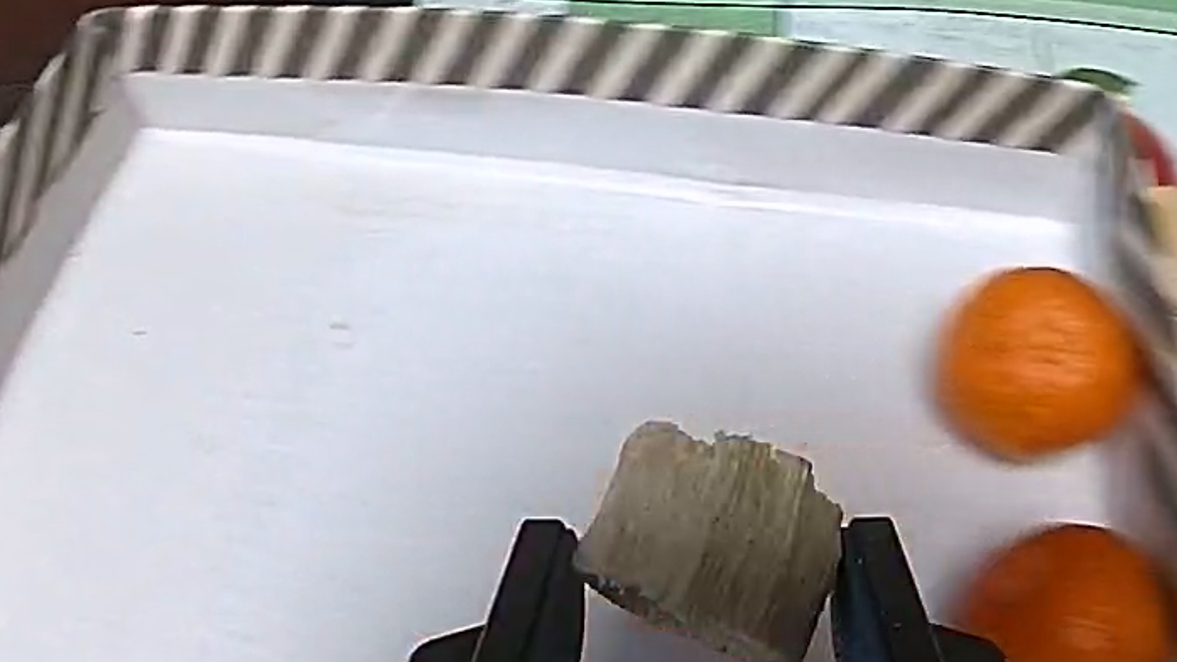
- How wide should I open the fingers to get around the orange located at column 1039, row 357? Give it in inches.
= 1.4
- Could you estimate how far the white tray located at column 242, row 365 is from the camera? Give it in inches.
= 7.4
- Work out how far the orange located at column 1039, row 357 is from the camera's viewpoint. Give it in inches.
= 6.5
